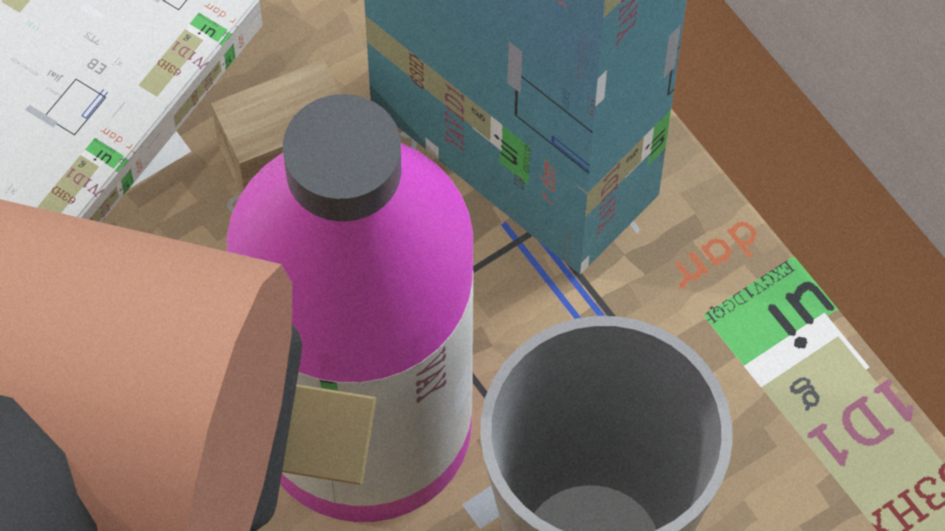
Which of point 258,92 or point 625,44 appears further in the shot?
point 258,92

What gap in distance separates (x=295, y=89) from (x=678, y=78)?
0.845 metres

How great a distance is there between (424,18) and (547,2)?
0.256ft

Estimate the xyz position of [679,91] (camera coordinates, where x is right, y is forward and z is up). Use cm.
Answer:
(12.7, 171.0, 10.7)

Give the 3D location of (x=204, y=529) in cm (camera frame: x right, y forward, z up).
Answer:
(-4.8, 49.9, -4.7)

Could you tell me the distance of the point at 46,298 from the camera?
0.490 meters

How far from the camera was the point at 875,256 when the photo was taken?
166.2 cm

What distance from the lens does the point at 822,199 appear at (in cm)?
167.8

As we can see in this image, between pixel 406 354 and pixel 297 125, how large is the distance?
0.078 metres

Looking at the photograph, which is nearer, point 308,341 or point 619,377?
point 308,341

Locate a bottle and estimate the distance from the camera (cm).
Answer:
(371,295), 73.0 cm

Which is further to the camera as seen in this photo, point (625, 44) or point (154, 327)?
point (625, 44)

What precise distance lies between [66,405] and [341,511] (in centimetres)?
37.4

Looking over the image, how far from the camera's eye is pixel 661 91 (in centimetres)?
83.3

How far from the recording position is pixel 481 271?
894 millimetres

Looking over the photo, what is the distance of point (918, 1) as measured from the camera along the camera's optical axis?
1506 millimetres

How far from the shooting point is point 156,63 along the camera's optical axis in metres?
0.907

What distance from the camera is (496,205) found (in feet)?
2.961
